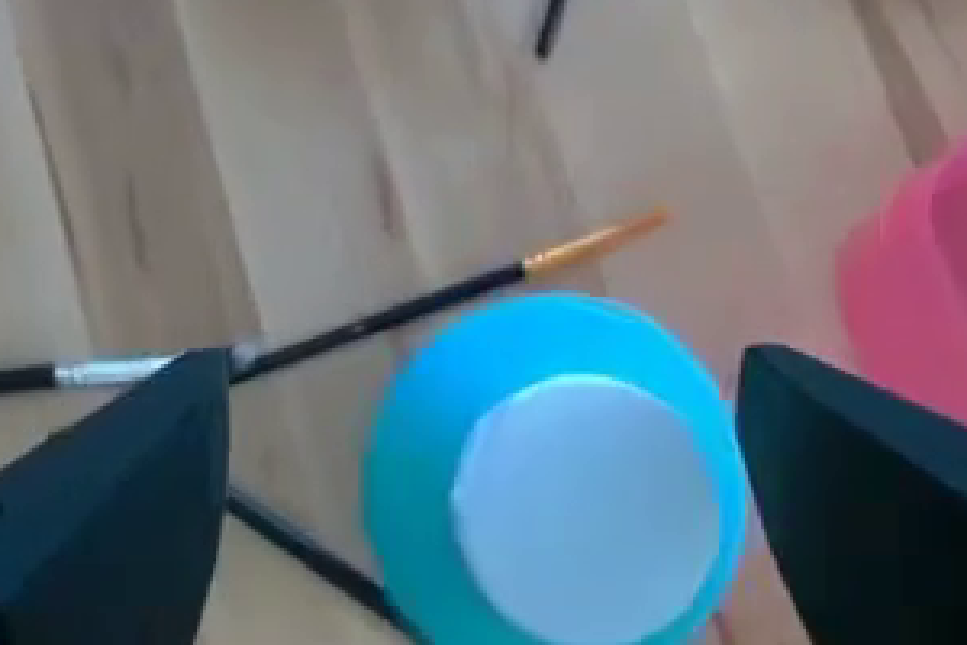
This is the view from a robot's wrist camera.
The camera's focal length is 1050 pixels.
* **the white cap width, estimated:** 2.6 centimeters
